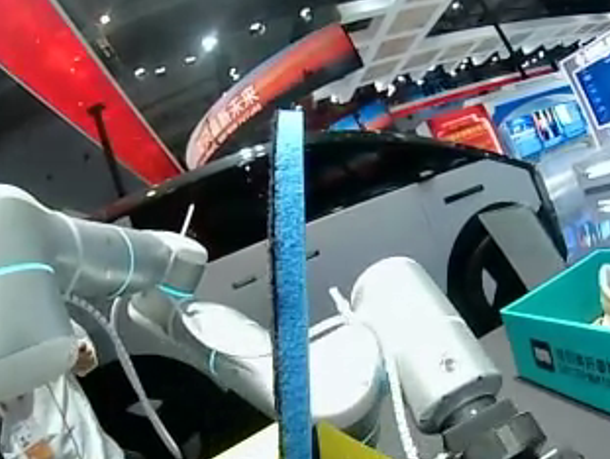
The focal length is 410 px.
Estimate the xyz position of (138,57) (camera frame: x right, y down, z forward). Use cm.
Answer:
(-259.8, -278.0, 584.5)

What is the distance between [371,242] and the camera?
2651mm

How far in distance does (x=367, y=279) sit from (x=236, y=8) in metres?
6.50

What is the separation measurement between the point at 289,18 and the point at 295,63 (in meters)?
0.90

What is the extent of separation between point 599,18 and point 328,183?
28.047 ft

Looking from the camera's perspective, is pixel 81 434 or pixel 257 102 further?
pixel 257 102

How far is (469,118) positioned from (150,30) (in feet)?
17.55

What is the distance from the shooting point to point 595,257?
0.72 m

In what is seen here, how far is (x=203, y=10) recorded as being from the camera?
5575 millimetres

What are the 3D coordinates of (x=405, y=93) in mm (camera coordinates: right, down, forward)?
(1860, -2586, 7389)

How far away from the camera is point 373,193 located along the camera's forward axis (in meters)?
2.71

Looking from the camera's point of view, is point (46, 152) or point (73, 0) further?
point (46, 152)

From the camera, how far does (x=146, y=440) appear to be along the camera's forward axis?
243.0cm

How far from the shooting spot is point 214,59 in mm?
6515

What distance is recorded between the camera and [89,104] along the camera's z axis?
5.92 metres

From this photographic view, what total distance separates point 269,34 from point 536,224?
666.4 centimetres

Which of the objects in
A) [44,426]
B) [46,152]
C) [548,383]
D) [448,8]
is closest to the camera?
[548,383]

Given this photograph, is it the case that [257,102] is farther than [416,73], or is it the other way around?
[416,73]

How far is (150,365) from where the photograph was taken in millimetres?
2437

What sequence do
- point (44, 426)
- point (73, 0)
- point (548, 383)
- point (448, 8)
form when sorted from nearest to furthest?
point (548, 383) → point (44, 426) → point (73, 0) → point (448, 8)

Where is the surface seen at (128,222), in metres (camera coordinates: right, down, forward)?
(-1.182, -0.066, 2.627)

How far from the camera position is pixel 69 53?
194.82 inches

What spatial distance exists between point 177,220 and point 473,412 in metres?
2.56
